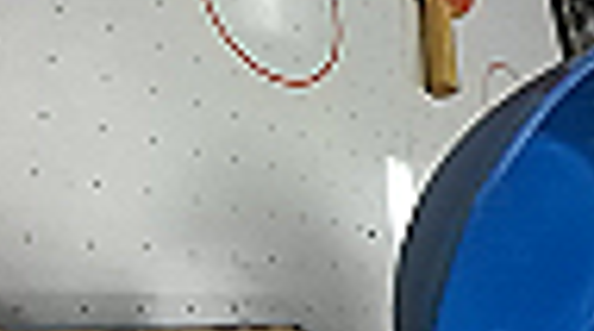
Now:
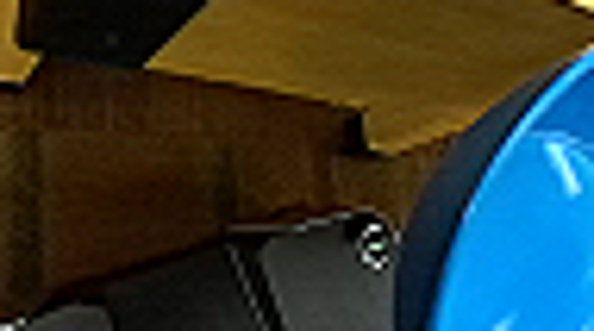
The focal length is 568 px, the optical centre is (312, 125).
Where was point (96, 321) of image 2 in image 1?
out of view
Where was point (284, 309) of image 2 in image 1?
out of view
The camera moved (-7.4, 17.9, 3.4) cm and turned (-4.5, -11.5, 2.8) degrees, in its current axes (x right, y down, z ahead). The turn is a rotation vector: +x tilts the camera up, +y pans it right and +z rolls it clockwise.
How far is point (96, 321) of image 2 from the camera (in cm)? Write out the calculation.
In image 1: out of view, so can't triangulate
Estimated depth ~ 57.6 cm
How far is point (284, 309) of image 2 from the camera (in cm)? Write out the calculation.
In image 1: out of view, so can't triangulate
Estimated depth ~ 69.1 cm
